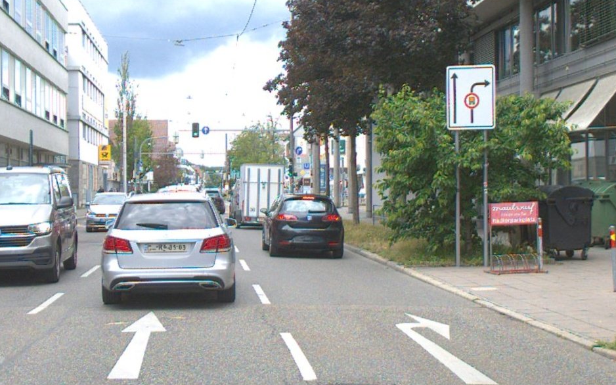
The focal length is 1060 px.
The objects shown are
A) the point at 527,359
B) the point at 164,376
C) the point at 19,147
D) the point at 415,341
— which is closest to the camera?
the point at 164,376

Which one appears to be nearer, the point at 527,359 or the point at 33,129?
the point at 527,359

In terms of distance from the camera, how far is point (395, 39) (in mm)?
27312

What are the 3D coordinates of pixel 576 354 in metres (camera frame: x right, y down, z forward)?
(2.58, 1.49, 10.47)

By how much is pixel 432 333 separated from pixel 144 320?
3364mm

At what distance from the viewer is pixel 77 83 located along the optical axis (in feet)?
257

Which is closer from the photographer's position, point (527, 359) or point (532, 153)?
point (527, 359)

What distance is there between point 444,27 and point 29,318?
17943 mm

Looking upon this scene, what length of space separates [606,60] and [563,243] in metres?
7.41

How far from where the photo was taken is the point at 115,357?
9.66 metres

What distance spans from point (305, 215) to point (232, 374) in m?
15.5

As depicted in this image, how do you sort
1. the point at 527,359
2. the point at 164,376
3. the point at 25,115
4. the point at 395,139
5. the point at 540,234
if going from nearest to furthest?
the point at 164,376
the point at 527,359
the point at 540,234
the point at 395,139
the point at 25,115

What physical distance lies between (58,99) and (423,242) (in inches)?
1891

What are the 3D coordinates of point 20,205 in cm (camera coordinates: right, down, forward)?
(-500, 22, 1809)

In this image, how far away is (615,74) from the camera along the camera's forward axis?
86.3ft

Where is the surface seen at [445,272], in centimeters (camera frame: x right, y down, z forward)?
(248, 139, 1945)

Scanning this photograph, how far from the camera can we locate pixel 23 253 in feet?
57.9

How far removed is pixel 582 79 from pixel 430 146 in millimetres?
9310

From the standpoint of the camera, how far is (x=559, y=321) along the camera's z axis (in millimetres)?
12861

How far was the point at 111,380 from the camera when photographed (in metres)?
8.48

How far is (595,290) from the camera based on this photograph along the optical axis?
636 inches

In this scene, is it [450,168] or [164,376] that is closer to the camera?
[164,376]

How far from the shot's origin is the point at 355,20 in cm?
2980
